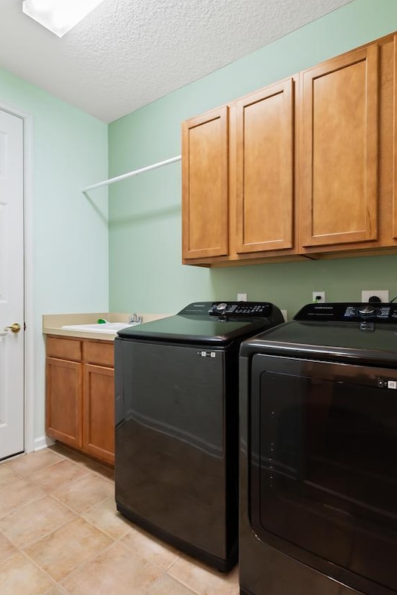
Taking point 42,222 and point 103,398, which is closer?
point 103,398

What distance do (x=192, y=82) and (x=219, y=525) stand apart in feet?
9.08

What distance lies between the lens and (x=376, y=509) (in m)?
0.97

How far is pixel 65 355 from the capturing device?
8.01 ft

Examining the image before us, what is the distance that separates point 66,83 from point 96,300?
1.68 m

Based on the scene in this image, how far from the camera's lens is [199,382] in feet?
4.62

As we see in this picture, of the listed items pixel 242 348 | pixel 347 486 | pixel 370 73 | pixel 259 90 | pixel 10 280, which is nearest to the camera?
pixel 347 486

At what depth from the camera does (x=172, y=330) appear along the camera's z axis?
1.59 metres

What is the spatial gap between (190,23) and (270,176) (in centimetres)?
108

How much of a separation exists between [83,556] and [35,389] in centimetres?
137

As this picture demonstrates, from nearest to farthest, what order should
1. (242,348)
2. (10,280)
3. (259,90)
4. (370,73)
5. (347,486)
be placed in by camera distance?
(347,486) < (242,348) < (370,73) < (259,90) < (10,280)

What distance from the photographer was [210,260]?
2.07 meters

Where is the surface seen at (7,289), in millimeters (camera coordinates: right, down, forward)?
(-1366, -51, 2401)

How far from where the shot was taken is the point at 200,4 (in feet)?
6.25

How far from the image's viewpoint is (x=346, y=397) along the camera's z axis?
1.03m

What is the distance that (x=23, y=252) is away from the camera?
2.49 m

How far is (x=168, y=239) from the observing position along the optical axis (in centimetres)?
266

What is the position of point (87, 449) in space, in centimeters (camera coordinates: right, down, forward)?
(-76, 104, 226)

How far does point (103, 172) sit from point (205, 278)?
59.3 inches

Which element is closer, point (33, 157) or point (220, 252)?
point (220, 252)

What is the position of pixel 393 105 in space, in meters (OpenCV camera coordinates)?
(0.81, -0.80, 1.47)

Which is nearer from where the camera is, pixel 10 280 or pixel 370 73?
pixel 370 73

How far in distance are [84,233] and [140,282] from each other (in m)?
0.65
